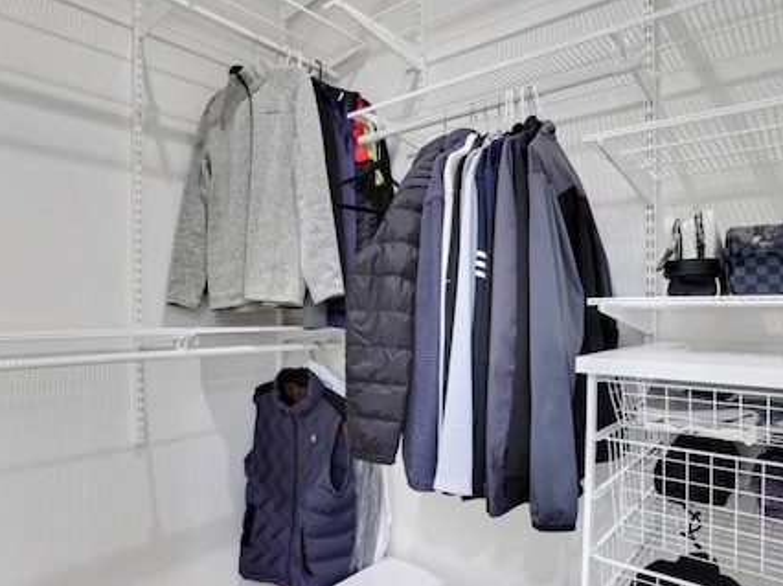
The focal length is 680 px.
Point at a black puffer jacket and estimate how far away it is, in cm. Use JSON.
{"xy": [386, 318], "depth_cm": 142.1}
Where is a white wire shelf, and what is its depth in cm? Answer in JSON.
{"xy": [125, 348], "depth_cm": 192.2}
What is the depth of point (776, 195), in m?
1.39
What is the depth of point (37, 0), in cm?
172.7
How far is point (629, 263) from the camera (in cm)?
159.9
